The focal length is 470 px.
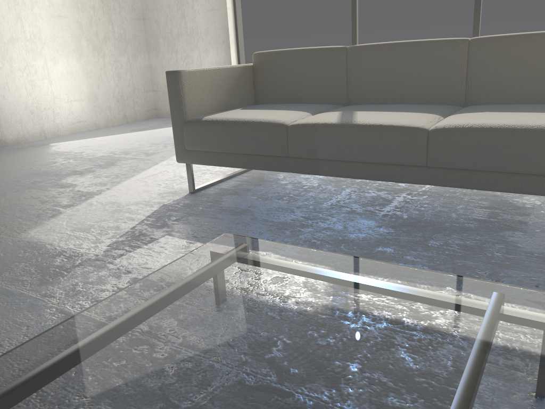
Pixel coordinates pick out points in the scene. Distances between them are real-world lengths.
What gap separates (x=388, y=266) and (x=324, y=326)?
27cm

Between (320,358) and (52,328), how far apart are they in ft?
1.59

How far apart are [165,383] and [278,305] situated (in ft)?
0.87

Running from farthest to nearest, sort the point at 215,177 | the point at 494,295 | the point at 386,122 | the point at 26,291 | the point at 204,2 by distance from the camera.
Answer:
the point at 204,2, the point at 215,177, the point at 386,122, the point at 26,291, the point at 494,295

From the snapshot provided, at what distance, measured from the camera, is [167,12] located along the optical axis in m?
5.09

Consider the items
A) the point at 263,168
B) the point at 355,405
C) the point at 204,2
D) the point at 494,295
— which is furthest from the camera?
the point at 204,2

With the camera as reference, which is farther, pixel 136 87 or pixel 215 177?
pixel 136 87

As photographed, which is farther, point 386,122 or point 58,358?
point 386,122

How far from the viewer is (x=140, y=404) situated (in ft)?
2.12

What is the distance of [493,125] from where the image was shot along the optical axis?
1.53 metres

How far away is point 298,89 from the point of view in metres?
2.52

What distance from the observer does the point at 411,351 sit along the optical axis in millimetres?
722

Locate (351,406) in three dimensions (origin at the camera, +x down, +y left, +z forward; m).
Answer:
(0.26, -0.10, 0.62)

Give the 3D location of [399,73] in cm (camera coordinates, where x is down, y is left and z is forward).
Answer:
(-61, -59, 221)

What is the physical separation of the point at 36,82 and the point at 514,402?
4.71 metres

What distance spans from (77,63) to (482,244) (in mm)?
4368

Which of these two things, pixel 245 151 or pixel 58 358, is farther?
pixel 245 151

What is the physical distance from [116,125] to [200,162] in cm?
322

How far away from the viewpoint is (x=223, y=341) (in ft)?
2.55

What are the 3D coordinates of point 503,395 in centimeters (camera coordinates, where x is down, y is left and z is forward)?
(25, -30, 62)

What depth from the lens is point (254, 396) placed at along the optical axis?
2.13 feet

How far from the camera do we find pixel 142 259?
160 centimetres

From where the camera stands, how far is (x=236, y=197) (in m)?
2.24
